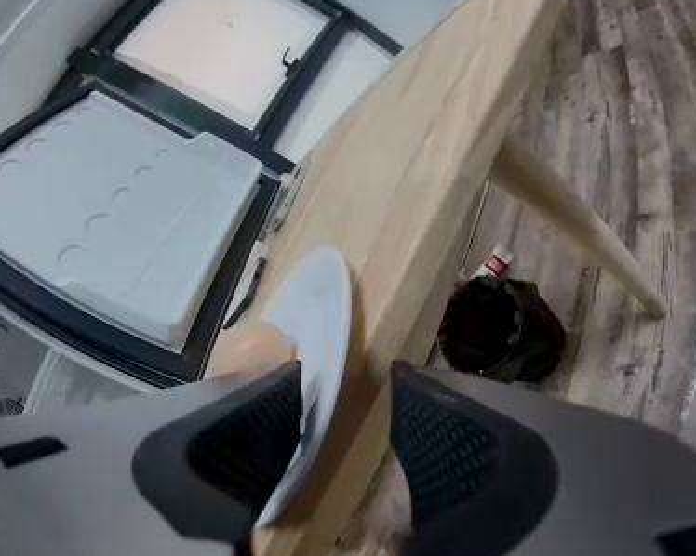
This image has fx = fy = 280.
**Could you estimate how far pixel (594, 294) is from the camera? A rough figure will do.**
62 centimetres

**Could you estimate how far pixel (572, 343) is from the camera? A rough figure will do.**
63 centimetres

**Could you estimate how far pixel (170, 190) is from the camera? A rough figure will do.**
39 centimetres

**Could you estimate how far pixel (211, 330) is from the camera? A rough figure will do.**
33 centimetres

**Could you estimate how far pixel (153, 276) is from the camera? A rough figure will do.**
32 centimetres

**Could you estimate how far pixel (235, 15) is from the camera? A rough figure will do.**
89 centimetres

